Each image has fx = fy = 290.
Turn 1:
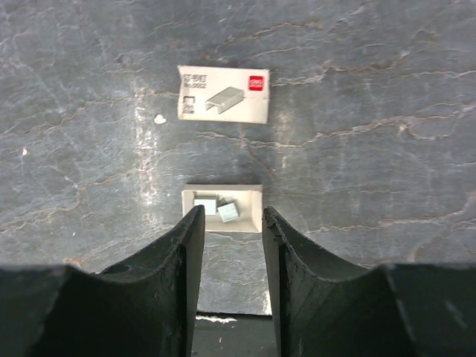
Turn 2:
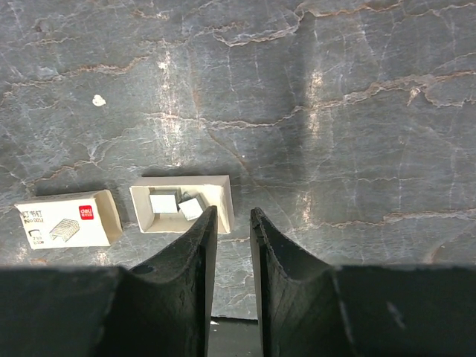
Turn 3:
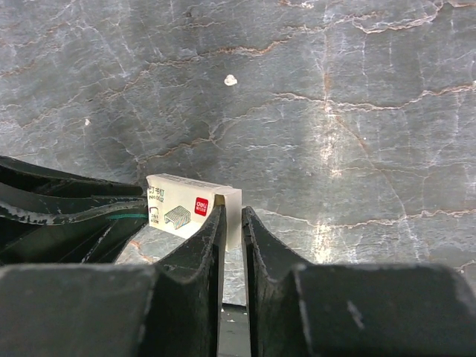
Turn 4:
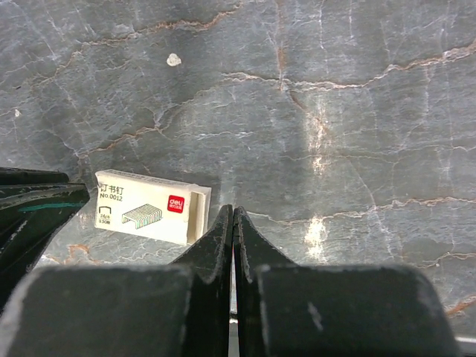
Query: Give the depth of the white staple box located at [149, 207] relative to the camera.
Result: Along the camera's viewing axis, the white staple box located at [149, 207] is 15.0 centimetres out.
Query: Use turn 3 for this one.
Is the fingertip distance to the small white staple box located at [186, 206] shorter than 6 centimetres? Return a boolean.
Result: true
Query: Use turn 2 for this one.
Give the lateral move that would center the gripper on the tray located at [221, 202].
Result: Seen from the wrist camera, the tray located at [221, 202] is offset from the fingertips by 0.6 centimetres to the left.
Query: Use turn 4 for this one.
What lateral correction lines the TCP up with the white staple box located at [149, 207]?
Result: The side offset from the fingertips to the white staple box located at [149, 207] works out to 4.3 centimetres to the left.
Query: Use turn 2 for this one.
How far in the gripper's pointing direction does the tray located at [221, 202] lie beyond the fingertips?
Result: Moving straight along its axis, the tool tip reaches the level of the tray located at [221, 202] after 0.9 centimetres.
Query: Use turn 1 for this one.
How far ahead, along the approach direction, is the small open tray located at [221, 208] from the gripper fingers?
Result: Along the gripper's pointing direction, the small open tray located at [221, 208] lies ahead of the fingertips by 3.2 centimetres.
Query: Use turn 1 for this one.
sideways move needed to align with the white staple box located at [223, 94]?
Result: Measured sideways from the fingers, the position of the white staple box located at [223, 94] is 0.5 centimetres to the left.
